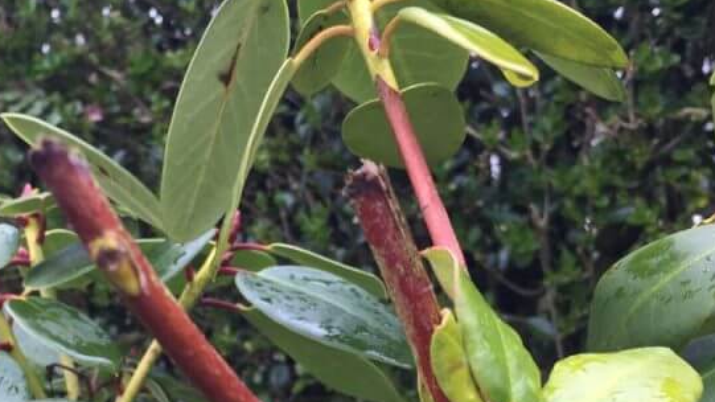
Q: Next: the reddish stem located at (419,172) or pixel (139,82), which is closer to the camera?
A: The reddish stem located at (419,172).
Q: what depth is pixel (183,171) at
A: 57.5 cm.
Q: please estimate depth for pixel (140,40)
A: 135.1 cm.
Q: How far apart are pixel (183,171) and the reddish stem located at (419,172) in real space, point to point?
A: 12.4 cm.
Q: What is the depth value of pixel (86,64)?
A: 138.1 cm.
